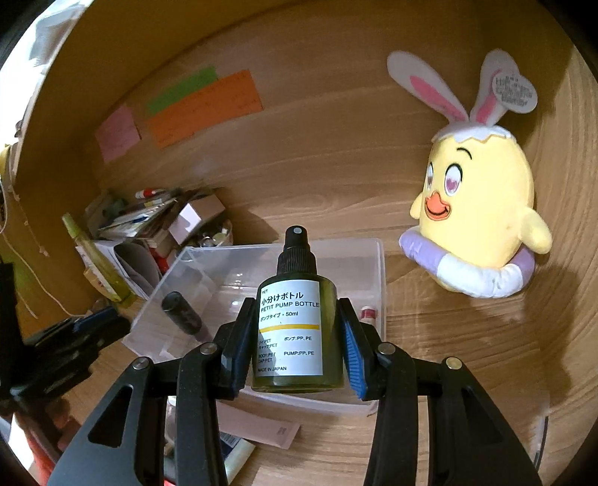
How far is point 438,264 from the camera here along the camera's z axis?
6.74 inches

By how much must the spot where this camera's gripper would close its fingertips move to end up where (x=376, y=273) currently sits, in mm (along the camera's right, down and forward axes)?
(89, -9, 113)

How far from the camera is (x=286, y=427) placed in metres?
0.161

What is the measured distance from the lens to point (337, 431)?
153mm

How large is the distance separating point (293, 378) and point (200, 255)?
0.854ft

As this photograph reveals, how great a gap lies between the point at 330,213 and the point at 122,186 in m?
0.449

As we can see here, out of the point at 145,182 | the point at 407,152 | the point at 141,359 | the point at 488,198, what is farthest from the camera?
the point at 145,182

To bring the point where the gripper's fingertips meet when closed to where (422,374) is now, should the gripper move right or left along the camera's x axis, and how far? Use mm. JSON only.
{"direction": "right", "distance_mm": 46}

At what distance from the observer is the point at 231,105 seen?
267 mm

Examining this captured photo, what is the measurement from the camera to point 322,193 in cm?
33.1

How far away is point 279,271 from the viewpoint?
0.391 feet

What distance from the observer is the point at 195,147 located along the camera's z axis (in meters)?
0.318

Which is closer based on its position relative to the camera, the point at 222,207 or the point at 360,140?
the point at 360,140

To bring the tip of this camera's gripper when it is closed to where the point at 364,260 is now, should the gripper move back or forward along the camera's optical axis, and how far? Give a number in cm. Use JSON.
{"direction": "forward", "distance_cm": 11.0}

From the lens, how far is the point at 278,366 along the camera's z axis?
0.268 feet

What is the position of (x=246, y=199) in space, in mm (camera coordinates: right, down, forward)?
(-78, -79, 365)

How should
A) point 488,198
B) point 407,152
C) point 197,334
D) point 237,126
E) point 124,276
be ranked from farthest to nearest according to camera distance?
point 124,276 > point 237,126 > point 407,152 > point 197,334 > point 488,198

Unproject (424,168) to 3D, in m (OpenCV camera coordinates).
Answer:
(0.178, -0.110, 0.267)

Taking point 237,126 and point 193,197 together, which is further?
point 193,197

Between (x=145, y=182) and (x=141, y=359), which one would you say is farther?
(x=145, y=182)

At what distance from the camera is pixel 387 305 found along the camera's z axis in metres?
0.242

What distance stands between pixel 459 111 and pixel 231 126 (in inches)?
11.52

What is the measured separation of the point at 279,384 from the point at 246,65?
33.0 centimetres

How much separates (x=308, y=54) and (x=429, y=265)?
272mm

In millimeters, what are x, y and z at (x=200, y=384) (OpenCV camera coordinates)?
(-29, 42, 58)

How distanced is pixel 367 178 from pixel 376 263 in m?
0.131

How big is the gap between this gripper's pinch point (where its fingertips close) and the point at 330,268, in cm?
13.6
